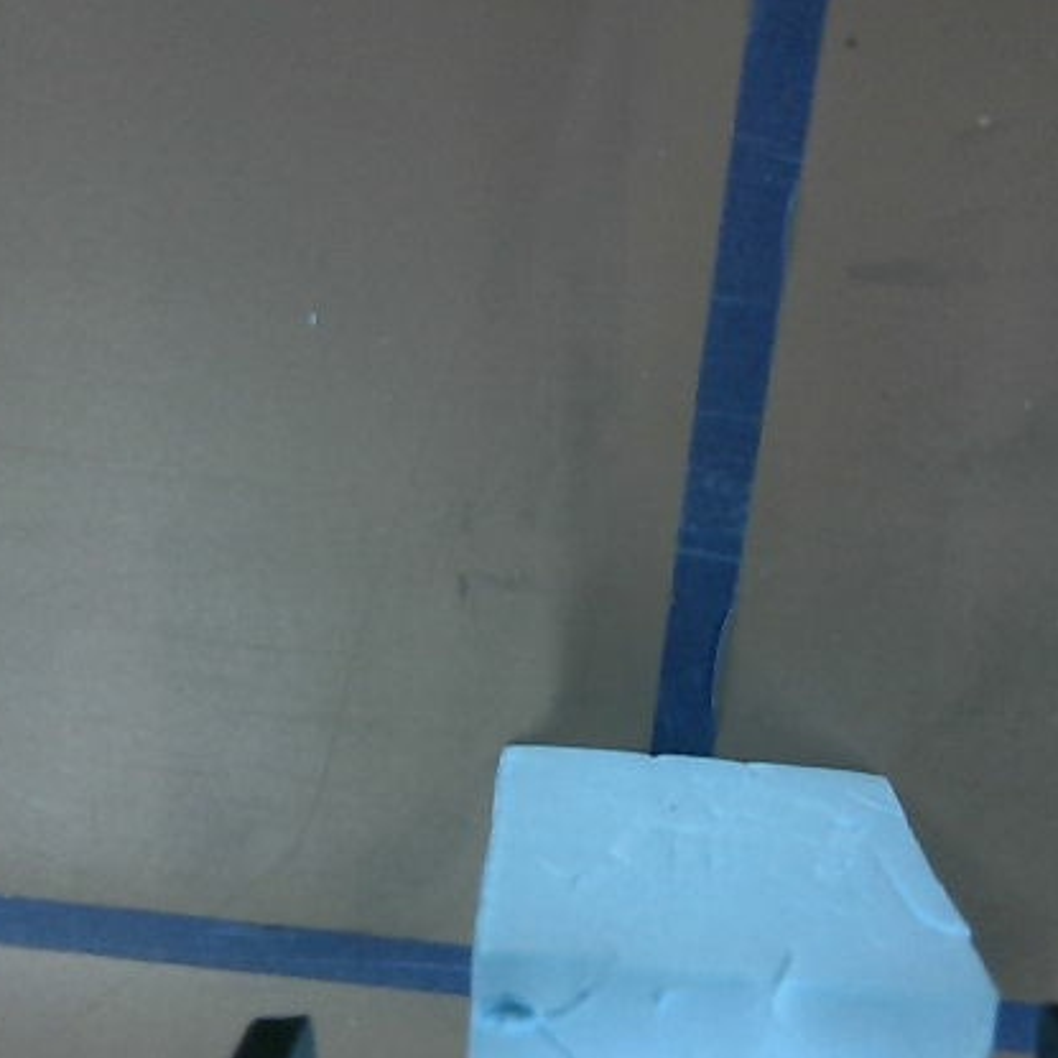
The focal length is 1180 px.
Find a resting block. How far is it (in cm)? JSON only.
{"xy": [738, 998], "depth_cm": 13.3}
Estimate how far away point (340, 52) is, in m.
0.159
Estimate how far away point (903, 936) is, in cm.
14.2
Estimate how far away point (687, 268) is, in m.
0.166
